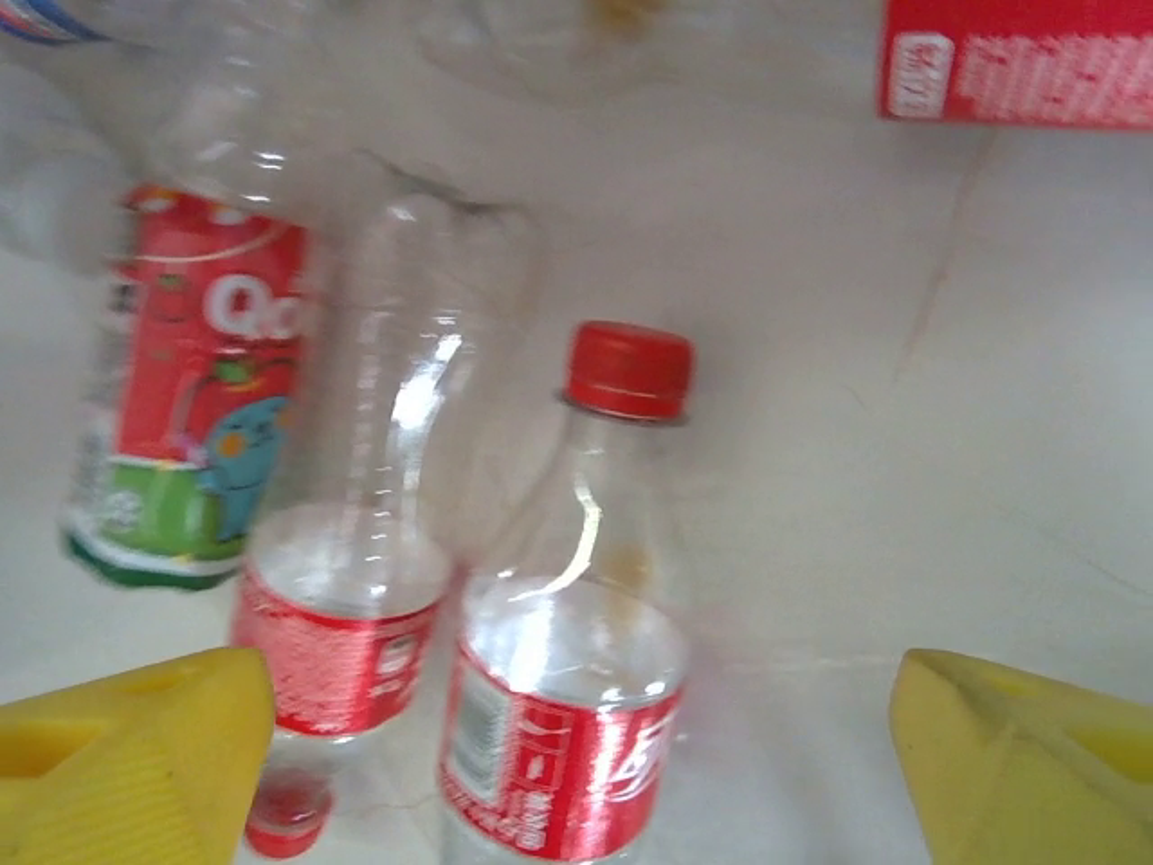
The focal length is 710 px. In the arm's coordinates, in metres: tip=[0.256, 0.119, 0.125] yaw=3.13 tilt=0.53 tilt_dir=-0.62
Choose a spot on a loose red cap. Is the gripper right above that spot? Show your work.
Loose red cap: pixel (285, 817)
Spot straight below the gripper: (760, 494)
Offset right in the picture ≈ -0.153 m
Offset up in the picture ≈ -0.129 m
Picture right, in the arm's axes = (cos(yaw), sin(yaw)) = (cos(3.13), sin(3.13)) = (-1.000, 0.012)
Picture up, in the arm's axes = (-sin(yaw), cos(yaw)) = (-0.012, -1.000)
Move = offset right * picture right + offset up * picture up = -0.153 * (-1.000, 0.012) + (-0.129) * (-0.012, -1.000) = (0.155, 0.127) m
Goal = tip + move = (0.256, 0.119) + (0.155, 0.127) = (0.411, 0.246) m
Distance to move = sqrt(0.155^2 + 0.127^2) = 0.200 m
Lined up (within 0.02 m)? 0.200 >= 0.02, so no
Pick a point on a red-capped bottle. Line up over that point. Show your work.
Red-capped bottle: pixel (577, 705)
Spot straight below the gripper: (760, 494)
Offset right in the picture ≈ -0.028 m
Offset up in the picture ≈ -0.039 m
Picture right, in the arm's axes = (cos(yaw), sin(yaw)) = (cos(3.13), sin(3.13)) = (-1.000, 0.012)
Picture up, in the arm's axes = (-sin(yaw), cos(yaw)) = (-0.012, -1.000)
Move = offset right * picture right + offset up * picture up = -0.028 * (-1.000, 0.012) + (-0.039) * (-0.012, -1.000) = (0.028, 0.039) m
Goal = tip + move = (0.256, 0.119) + (0.028, 0.039) = (0.284, 0.158) m
Distance to move = sqrt(0.028^2 + 0.039^2) = 0.048 m
Lined up before moving (within 0.02 m)? 0.048 >= 0.02, so no
